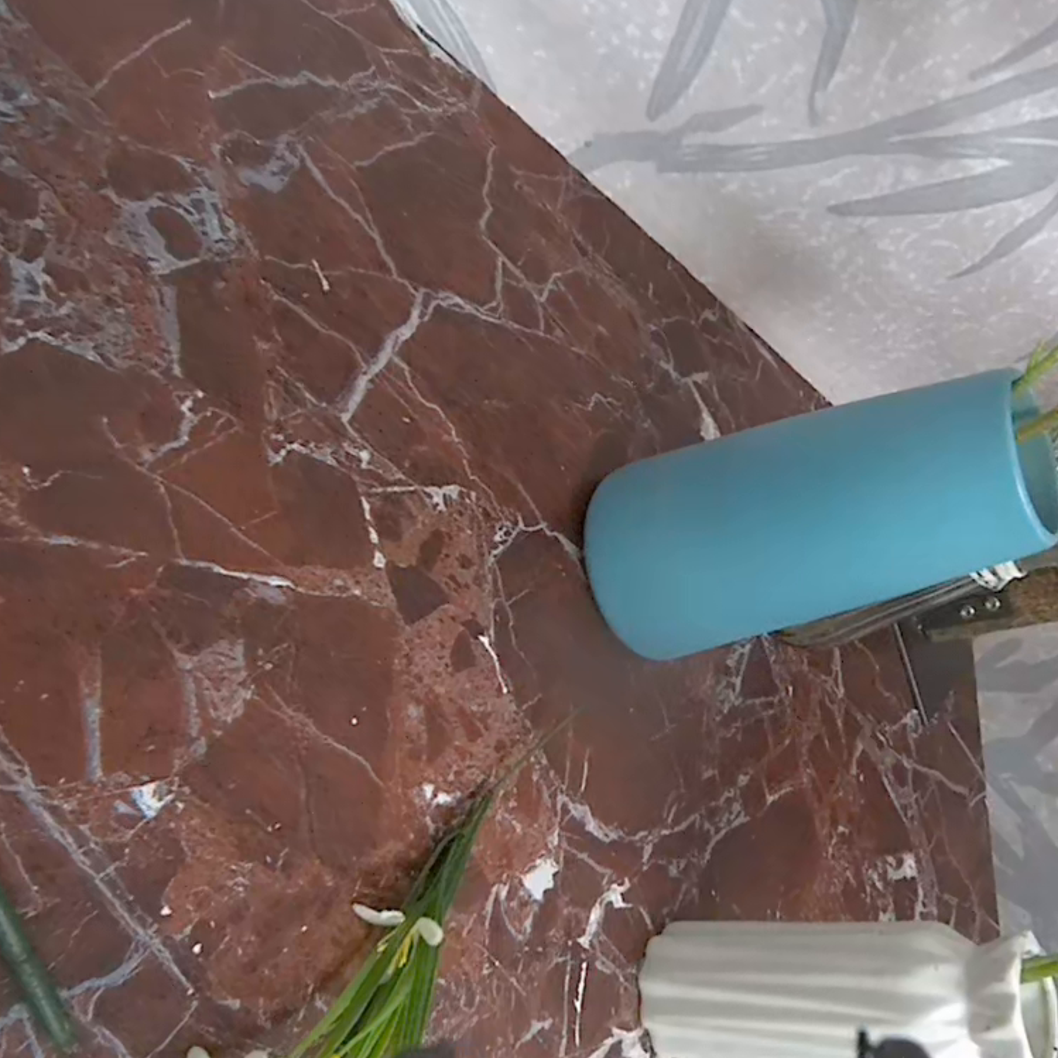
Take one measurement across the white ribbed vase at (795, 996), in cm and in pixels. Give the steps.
Physical span ≈ 17.7 cm
Endpoints: (642, 989), (1057, 1008)
Apparent span = sqrt((1057 - 642)^2 + (1008 - 989)^2) = 415 px
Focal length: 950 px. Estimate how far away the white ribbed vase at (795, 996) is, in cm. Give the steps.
Depth = focal length * physical span / apparent span = 950 * 17.7 / 415 = 40.5 cm
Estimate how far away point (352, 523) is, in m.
0.382
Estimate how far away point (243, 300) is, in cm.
36.3
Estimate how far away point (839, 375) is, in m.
0.766
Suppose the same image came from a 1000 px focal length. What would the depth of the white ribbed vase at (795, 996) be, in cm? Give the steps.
Depth = focal length * physical span / apparent span = 1000 * 17.7 / 415 = 42.7 cm
